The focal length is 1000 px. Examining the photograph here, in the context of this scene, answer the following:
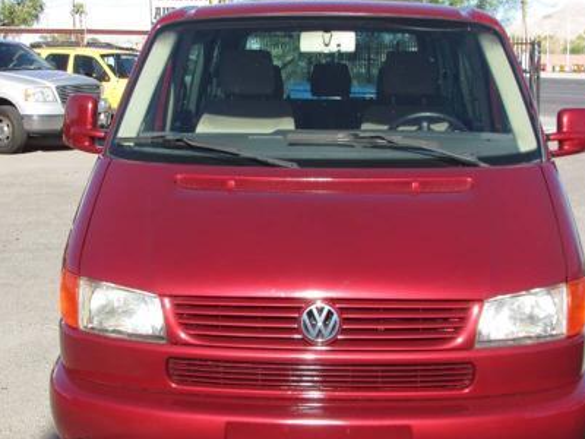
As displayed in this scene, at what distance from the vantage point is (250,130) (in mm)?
4322

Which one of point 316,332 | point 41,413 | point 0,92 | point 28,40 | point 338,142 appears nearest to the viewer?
point 316,332

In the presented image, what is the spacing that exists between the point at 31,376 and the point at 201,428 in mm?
2586

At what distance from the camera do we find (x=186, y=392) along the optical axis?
3.18m

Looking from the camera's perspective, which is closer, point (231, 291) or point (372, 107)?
point (231, 291)

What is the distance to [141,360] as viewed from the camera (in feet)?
10.5

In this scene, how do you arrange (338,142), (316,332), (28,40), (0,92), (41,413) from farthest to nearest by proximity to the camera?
1. (28,40)
2. (0,92)
3. (41,413)
4. (338,142)
5. (316,332)

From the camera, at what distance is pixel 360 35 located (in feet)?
15.3

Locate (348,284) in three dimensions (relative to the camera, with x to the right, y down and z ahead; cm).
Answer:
(18, 20, 313)

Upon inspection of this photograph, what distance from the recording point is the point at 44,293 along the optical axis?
7.24m

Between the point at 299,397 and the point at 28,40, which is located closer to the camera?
the point at 299,397

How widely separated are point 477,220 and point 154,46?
73.8 inches

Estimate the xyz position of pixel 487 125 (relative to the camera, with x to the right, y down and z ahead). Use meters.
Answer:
(0.85, -0.41, 4.34)

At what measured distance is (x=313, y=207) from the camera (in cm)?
347

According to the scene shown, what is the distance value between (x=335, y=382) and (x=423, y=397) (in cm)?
28

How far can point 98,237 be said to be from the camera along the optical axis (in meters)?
3.45

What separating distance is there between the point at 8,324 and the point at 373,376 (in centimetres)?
391

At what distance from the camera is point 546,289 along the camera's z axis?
10.7ft

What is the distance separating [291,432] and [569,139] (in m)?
2.14

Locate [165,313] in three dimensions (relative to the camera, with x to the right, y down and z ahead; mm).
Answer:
(-404, 301, 3198)

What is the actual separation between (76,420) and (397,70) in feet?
7.46

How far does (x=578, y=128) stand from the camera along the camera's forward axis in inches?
176

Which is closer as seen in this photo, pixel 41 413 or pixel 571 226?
pixel 571 226
